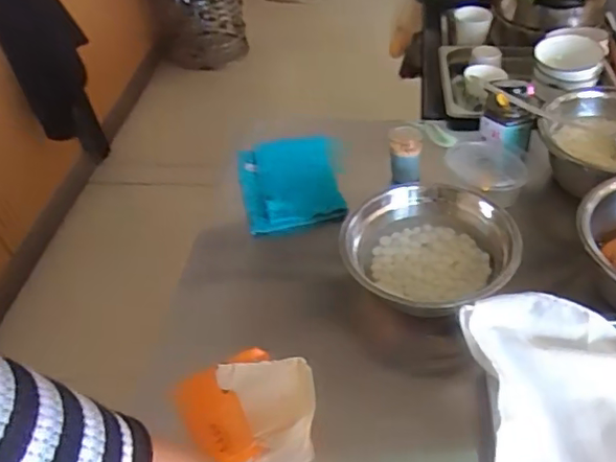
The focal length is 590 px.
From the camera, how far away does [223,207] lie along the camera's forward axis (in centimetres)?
236.4

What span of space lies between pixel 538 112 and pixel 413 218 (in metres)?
0.259

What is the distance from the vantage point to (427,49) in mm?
1494

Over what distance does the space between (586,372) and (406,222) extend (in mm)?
314

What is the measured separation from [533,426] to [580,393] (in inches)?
2.78

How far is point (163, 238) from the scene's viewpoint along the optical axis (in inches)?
95.99

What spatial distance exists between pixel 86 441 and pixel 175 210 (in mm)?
2164

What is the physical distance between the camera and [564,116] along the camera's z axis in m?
0.863

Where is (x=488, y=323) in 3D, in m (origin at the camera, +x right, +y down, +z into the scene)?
(0.194, 0.099, 0.604)

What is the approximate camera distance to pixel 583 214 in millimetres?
648

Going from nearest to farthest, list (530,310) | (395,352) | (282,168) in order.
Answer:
1. (530,310)
2. (395,352)
3. (282,168)

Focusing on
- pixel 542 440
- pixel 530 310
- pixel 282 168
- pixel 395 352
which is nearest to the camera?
pixel 542 440

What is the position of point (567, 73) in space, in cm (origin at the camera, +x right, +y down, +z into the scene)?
(43.0, -26.3, 93.6)

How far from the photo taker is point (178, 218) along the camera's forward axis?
2.406 meters

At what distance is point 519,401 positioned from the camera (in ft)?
1.760

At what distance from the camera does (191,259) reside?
7.982ft

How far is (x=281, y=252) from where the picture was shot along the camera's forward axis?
7.708ft

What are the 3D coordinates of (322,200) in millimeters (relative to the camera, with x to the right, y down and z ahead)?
(26, -42, 851)

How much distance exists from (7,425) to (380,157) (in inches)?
27.30

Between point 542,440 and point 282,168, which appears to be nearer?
point 542,440

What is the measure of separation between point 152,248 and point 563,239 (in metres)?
1.832

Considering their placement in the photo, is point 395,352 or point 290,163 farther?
point 290,163
